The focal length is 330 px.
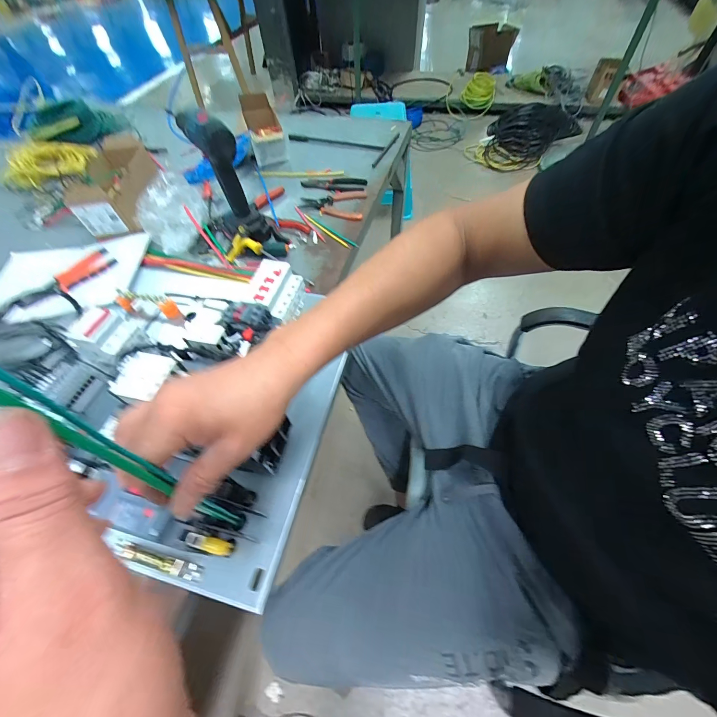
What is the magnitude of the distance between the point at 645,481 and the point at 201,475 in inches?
17.71

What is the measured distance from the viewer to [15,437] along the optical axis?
0.107m

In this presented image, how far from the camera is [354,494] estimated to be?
3.332 ft

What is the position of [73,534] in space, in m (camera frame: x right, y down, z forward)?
(-0.092, 0.057, 0.105)

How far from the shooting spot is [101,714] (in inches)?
3.62

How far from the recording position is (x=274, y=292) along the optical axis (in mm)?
474

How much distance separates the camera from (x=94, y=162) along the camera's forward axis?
720 millimetres

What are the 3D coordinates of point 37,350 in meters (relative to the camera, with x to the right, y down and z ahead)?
(-0.508, -0.013, 0.515)

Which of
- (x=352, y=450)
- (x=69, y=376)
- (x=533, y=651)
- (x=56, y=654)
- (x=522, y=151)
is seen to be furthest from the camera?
(x=522, y=151)

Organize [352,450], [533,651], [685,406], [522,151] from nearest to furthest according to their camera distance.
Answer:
[685,406] → [533,651] → [352,450] → [522,151]

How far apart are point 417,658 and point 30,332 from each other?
729 millimetres

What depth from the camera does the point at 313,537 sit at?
3.054 ft

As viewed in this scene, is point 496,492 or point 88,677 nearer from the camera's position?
point 88,677

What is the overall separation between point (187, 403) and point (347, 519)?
2.901 feet

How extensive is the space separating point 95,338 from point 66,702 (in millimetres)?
463

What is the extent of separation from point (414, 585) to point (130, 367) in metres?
0.409

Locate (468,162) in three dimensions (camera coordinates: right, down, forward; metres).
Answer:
(0.714, -1.274, 2.119)

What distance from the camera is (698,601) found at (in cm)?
31.1

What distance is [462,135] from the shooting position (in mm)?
2382

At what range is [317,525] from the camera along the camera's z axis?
3.124 feet

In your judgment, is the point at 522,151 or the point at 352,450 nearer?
the point at 352,450

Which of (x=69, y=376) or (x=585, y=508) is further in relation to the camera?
(x=69, y=376)

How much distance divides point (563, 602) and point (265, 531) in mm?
334
